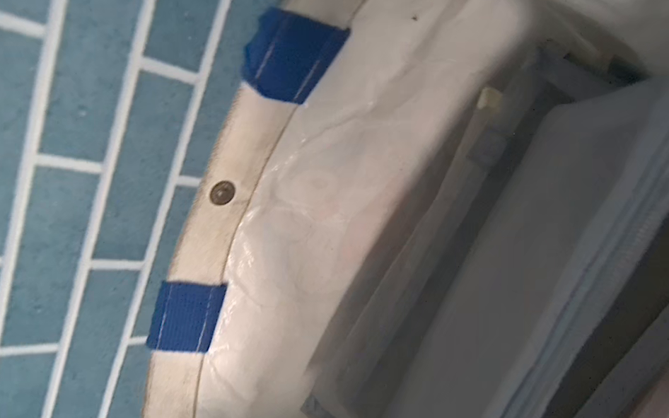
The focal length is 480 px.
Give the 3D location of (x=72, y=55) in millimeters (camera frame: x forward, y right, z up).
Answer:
(235, -135, 73)

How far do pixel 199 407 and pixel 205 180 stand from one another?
125 mm

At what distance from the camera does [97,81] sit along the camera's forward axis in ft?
0.811

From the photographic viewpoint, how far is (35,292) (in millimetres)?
280

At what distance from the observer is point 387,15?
20.4 cm

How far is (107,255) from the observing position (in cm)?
29.7

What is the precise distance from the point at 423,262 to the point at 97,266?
0.671ft

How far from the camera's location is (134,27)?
0.247 meters

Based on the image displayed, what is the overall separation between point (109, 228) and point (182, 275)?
0.237 ft

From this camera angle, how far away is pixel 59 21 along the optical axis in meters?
0.225

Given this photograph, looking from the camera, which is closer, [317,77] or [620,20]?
[620,20]

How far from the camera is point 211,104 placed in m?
0.294

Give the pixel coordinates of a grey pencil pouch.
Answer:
(595, 300)

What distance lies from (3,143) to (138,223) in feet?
0.294

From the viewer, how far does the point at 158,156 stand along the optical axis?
0.287 meters

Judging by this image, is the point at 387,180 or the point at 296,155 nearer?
the point at 296,155

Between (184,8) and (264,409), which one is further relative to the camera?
(264,409)

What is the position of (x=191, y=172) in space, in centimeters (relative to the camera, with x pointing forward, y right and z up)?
(30.7, -9.5, 2.2)
